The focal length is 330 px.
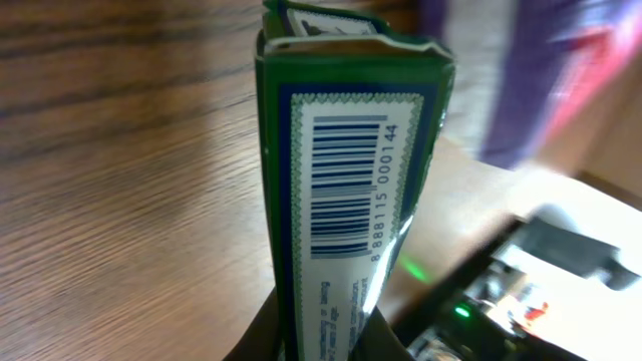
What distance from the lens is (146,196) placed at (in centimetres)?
9.1

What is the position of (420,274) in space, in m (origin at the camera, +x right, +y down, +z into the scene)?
(0.087, 0.081, 0.285)

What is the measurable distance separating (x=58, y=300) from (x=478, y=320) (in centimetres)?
39.1

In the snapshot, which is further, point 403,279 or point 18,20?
point 403,279

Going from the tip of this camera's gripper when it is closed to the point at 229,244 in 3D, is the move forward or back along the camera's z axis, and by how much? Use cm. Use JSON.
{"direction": "forward", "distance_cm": 2.5}

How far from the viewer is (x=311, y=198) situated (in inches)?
1.73

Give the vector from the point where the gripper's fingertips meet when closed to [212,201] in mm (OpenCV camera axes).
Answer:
(-34, -27, 10)

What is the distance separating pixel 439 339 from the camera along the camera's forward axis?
0.358 m

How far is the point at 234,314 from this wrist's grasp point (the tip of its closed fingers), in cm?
6.8

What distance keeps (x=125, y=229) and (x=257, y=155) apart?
1.72 inches

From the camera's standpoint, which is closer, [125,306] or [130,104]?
[130,104]

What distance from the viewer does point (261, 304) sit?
15.4 cm

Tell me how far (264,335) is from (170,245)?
5.7 cm

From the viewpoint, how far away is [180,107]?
8.4 centimetres

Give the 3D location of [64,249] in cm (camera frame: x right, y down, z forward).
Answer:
(-6.8, 1.8, 8.6)

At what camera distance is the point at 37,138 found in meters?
0.070

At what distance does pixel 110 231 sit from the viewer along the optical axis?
0.298 ft

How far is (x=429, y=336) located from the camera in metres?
0.359

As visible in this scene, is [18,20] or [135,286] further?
[135,286]

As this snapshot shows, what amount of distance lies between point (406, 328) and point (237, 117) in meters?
0.329

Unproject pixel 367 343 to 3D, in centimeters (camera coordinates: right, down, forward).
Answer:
(0.9, 3.0, 6.0)

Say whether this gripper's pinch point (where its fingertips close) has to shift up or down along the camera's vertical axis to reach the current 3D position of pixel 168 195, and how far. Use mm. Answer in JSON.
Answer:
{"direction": "up", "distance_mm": 30}

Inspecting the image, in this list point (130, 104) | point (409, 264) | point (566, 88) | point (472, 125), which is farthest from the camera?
point (409, 264)

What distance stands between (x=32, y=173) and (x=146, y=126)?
26mm

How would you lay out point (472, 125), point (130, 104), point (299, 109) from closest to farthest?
point (299, 109) → point (130, 104) → point (472, 125)

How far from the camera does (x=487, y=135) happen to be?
121 mm
